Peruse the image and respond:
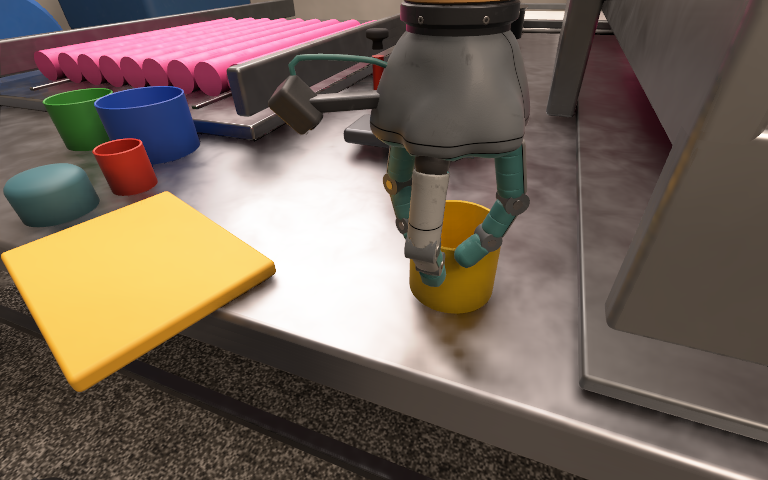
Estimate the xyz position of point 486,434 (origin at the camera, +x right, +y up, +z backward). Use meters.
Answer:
(0.079, -0.150, -0.297)

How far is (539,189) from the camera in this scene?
523mm

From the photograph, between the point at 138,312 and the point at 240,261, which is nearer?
the point at 138,312

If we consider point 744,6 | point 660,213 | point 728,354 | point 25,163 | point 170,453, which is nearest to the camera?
point 744,6

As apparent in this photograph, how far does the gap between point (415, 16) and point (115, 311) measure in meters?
0.332

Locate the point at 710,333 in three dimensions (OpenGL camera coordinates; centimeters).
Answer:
(18.2, -5.2, -21.4)

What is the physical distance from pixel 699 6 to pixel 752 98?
0.238 ft

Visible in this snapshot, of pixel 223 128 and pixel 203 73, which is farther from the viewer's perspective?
pixel 203 73

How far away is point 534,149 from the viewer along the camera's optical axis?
63.4 cm

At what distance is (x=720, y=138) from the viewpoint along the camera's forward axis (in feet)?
0.537

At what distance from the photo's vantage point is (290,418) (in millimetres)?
1107

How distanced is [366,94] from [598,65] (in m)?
1.079

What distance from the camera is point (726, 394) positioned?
25.4 centimetres

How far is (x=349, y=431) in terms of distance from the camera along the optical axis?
3.517 feet

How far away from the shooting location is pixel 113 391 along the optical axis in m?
1.194

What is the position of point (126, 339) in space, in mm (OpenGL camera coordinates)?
(-204, -79, -306)

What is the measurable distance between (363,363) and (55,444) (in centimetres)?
125.8

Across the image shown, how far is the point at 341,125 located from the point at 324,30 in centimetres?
57.8

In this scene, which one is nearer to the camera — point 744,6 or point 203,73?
point 744,6

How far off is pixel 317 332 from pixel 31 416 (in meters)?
1.342

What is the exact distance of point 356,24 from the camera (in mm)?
1311

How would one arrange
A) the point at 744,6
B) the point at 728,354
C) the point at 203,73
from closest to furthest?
the point at 744,6
the point at 728,354
the point at 203,73

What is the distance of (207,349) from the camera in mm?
1316
